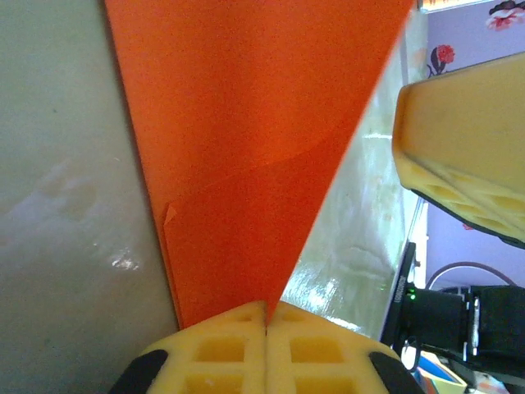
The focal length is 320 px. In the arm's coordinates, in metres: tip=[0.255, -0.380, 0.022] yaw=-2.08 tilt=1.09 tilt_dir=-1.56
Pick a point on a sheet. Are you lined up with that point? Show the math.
Sheet: pixel (246, 123)
Going straight down, the gripper lands at: (266, 297)
Gap right in the image ≈ -0.007 m
Gap up in the image ≈ 0.050 m
Image right, in the arm's axes = (cos(yaw), sin(yaw)) = (cos(-2.08), sin(-2.08)) = (-0.487, -0.873)
Image up, in the arm's axes = (-sin(yaw), cos(yaw)) = (0.873, -0.487)
Move = gap right * image right + gap up * image up = -0.007 * (-0.487, -0.873) + 0.050 * (0.873, -0.487) = (0.047, -0.018) m
Target = tip + move = (0.255, -0.380) + (0.047, -0.018) = (0.302, -0.398) m
Distance to move = sqrt(0.047^2 + (-0.018)^2) = 0.050 m
Lined up (within 0.02 m)? 0.050 >= 0.02, so no
